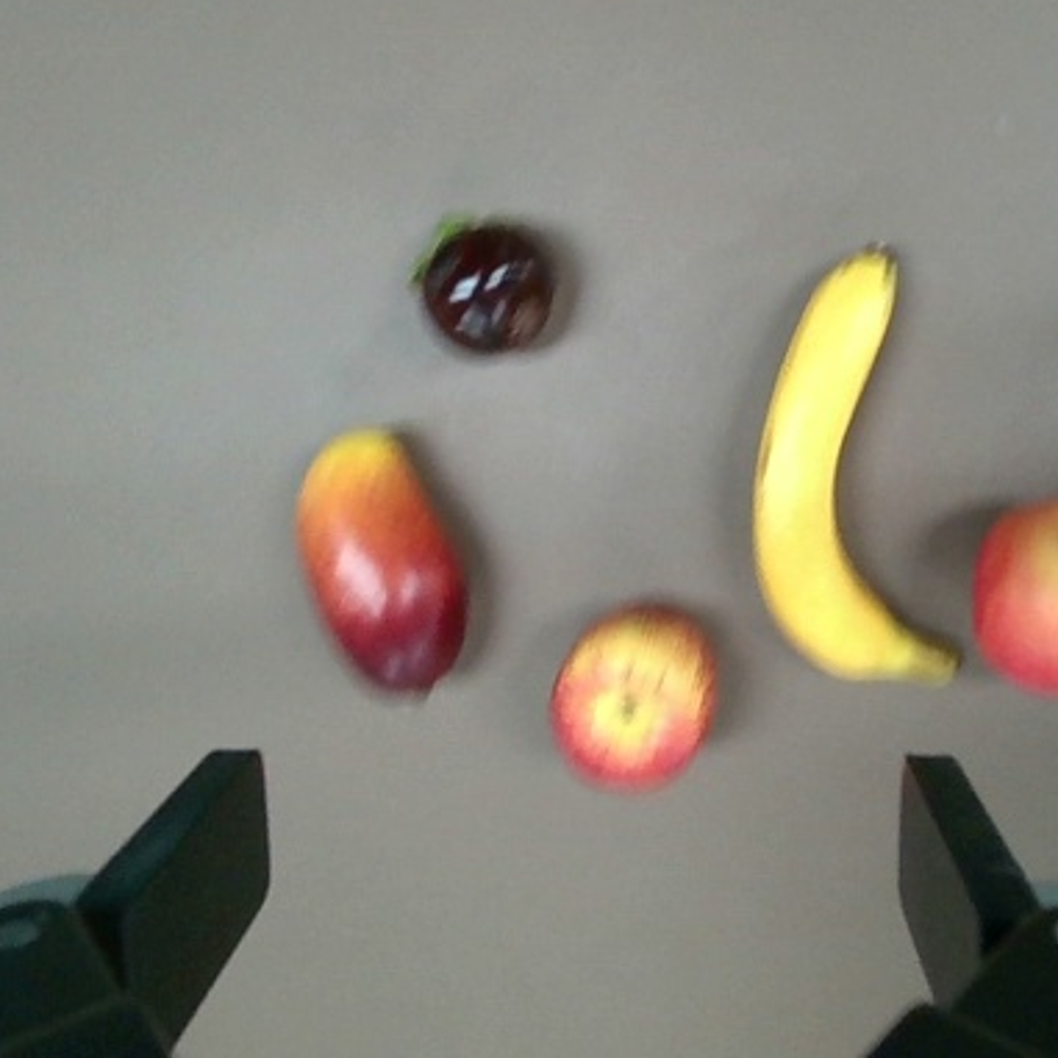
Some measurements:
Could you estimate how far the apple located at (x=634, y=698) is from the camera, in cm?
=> Approx. 44.5 centimetres
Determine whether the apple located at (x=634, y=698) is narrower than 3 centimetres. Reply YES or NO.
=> NO
